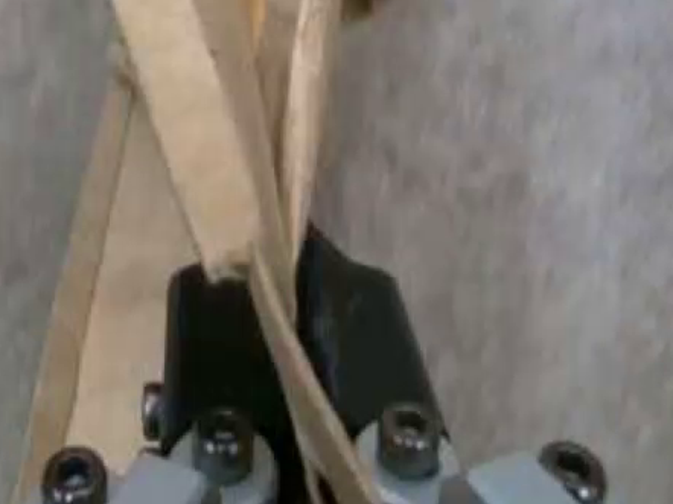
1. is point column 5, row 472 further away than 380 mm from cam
No
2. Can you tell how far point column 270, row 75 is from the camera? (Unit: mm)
134
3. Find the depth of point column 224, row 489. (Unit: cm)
9.2
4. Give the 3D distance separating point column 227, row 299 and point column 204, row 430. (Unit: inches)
1.0
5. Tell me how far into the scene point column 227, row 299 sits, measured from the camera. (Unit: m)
0.115
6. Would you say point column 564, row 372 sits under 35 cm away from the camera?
Yes
